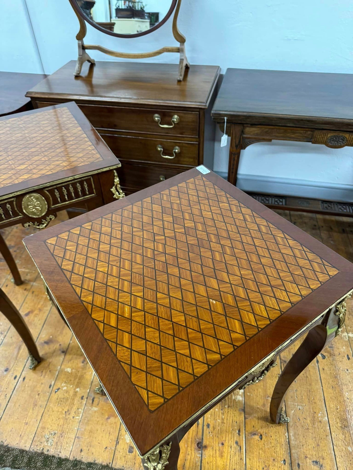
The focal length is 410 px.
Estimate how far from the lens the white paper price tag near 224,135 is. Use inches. approximately 55.1 inches
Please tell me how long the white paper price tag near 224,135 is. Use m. approximately 0.101 metres
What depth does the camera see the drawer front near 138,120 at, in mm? approximately 1501 millimetres
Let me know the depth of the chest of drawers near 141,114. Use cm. approximately 148.0 centimetres
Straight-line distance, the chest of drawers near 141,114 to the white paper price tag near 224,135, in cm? approximately 32.1 centimetres
